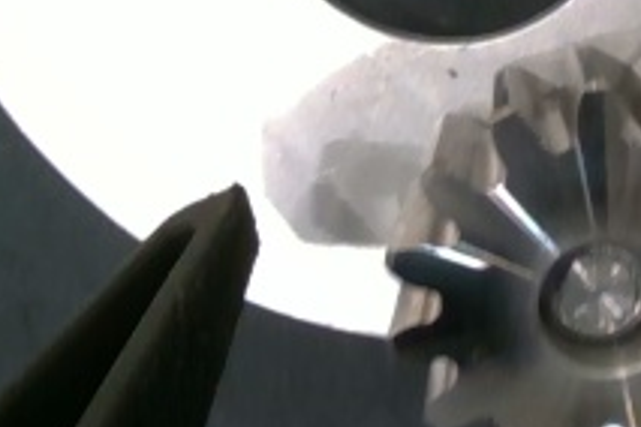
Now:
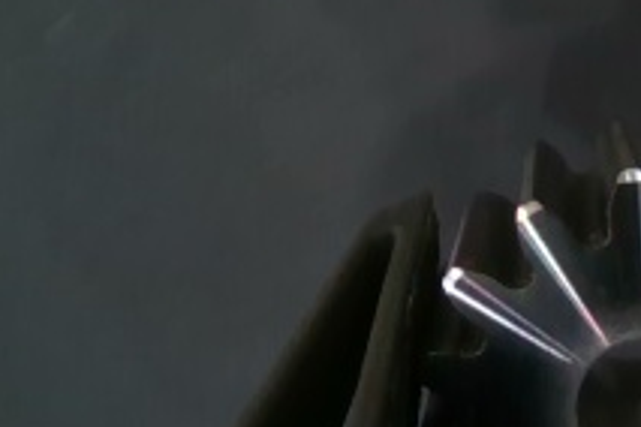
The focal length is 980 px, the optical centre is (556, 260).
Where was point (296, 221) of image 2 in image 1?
out of view
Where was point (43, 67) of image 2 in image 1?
out of view
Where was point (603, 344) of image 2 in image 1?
moved
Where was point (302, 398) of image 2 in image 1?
on the gripper
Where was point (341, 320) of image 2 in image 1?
on the gripper
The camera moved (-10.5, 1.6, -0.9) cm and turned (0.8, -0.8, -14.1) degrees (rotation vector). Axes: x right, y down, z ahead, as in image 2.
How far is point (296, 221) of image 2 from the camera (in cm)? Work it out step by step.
Same point in image 1: out of view, so can't triangulate
Estimated depth: about 17.2 cm
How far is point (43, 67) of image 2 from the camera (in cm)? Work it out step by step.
Same point in image 1: out of view, so can't triangulate
Estimated depth: about 16.6 cm
